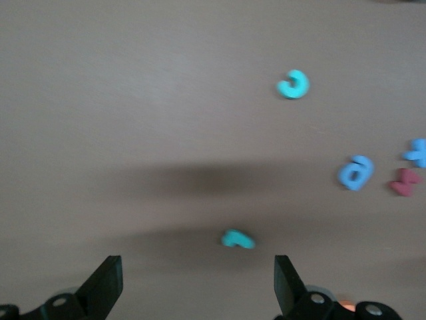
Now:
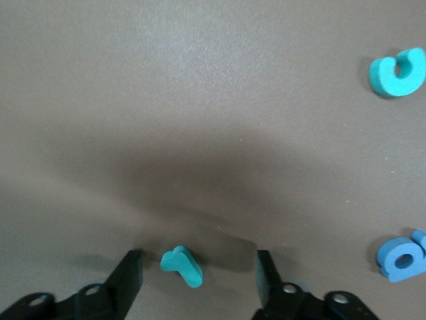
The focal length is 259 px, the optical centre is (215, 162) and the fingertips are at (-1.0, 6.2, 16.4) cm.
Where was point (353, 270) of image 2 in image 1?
[331, 194]
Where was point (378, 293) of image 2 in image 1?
[353, 200]
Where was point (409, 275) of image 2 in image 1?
[363, 182]
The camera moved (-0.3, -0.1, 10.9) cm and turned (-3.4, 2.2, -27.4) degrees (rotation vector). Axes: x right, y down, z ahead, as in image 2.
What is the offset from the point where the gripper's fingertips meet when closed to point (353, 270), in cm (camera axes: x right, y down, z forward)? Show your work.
Match in image 1: (331, 194)
Lens distortion: small
Without the rotation = (331, 194) rotated by (3.4, -2.2, 27.4) degrees = (295, 225)
Disparity in x = 295 - 353 = -58 px
Pixels from centre = 295 - 215 = 80 px
Depth = (focal length * move right - pixels from centre * move ahead) / disparity = (259 * (-0.3) - 80 * 10.9) / (-58) = (-77.7 - 872) / (-58) = -949.7 / (-58) = 16.4 cm
Right of the camera: about 8.9 cm
Down from the camera: about 6.9 cm
Offset = (right, down, depth) - fingertips = (8.9, 6.9, 16.4) - (-1.0, 6.2, 16.4) = (9.9, 0.7, 0.0) cm
Would closing now pinch that exact spot? no
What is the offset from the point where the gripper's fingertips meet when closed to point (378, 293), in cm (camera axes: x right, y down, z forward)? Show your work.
Match in image 1: (353, 200)
Lens distortion: small
Without the rotation = (353, 200) rotated by (3.4, -2.2, 27.4) degrees = (311, 239)
Disparity in x = 311 - 378 = -67 px
Pixels from centre = 311 - 215 = 96 px
Depth = (focal length * move right - pixels from centre * move ahead) / disparity = (259 * (-0.3) - 96 * 10.9) / (-67) = (-77.7 - 1046.4) / (-67) = -1124.1 / (-67) = 16.8 cm
Right of the camera: about 10.7 cm
Down from the camera: about 8.5 cm
Offset = (right, down, depth) - fingertips = (10.7, 8.5, 16.8) - (-1.0, 6.2, 16.4) = (11.7, 2.3, 0.4) cm
Would closing now pinch that exact spot? no
